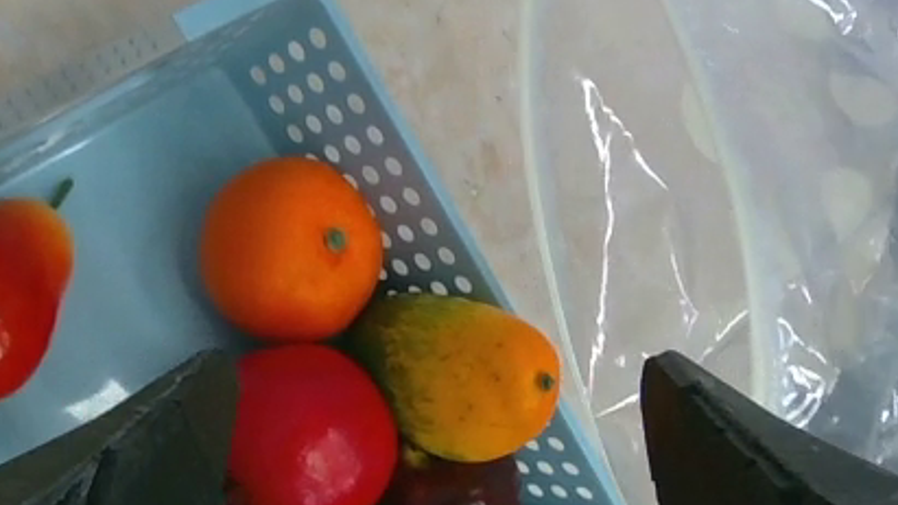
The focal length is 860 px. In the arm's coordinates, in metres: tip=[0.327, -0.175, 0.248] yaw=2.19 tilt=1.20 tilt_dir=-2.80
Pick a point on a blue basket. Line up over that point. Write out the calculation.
Blue basket: at (256, 75)
Going straight down, the gripper lands at: (104, 425)
Error right in the picture ≈ 0.044 m
Error up in the picture ≈ 0.151 m
Picture right, in the arm's axes = (cos(yaw), sin(yaw)) = (cos(2.19), sin(2.19)) = (-0.580, 0.814)
Picture up, in the arm's axes = (-sin(yaw), cos(yaw)) = (-0.814, -0.580)
Move = error right × picture right + error up × picture up = 0.044 × (-0.580, 0.814) + 0.151 × (-0.814, -0.580) = (-0.148, -0.052) m
Goal = tip + move = (0.327, -0.175) + (-0.148, -0.052) = (0.179, -0.227) m
Length of the move = √((-0.148)² + (-0.052)²) = 0.157 m
Lined up to begin with (within 0.02 m)? 0.157 ≥ 0.02, so no
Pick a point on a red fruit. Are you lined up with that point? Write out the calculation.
Red fruit: at (315, 449)
Going straight down, the gripper lands at: (104, 425)
Error right in the picture ≈ 0.057 m
Error up in the picture ≈ -0.010 m
Picture right, in the arm's axes = (cos(yaw), sin(yaw)) = (cos(2.19), sin(2.19)) = (-0.580, 0.814)
Picture up, in the arm's axes = (-sin(yaw), cos(yaw)) = (-0.814, -0.580)
Move = error right × picture right + error up × picture up = 0.057 × (-0.580, 0.814) + (-0.010) × (-0.814, -0.580) = (-0.025, 0.052) m
Goal = tip + move = (0.327, -0.175) + (-0.025, 0.052) = (0.302, -0.123) m
Length of the move = √((-0.025)² + 0.052²) = 0.058 m
Lined up (within 0.02 m)? 0.058 ≥ 0.02, so no
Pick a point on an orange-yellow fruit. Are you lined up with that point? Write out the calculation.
Orange-yellow fruit: at (289, 235)
Going straight down, the gripper lands at: (104, 425)
Error right in the picture ≈ 0.048 m
Error up in the picture ≈ 0.071 m
Picture right, in the arm's axes = (cos(yaw), sin(yaw)) = (cos(2.19), sin(2.19)) = (-0.580, 0.814)
Picture up, in the arm's axes = (-sin(yaw), cos(yaw)) = (-0.814, -0.580)
Move = error right × picture right + error up × picture up = 0.048 × (-0.580, 0.814) + 0.071 × (-0.814, -0.580) = (-0.086, -0.002) m
Goal = tip + move = (0.327, -0.175) + (-0.086, -0.002) = (0.241, -0.177) m
Length of the move = √((-0.086)² + (-0.002)²) = 0.086 m
Lined up (within 0.02 m)? 0.086 ≥ 0.02, so no
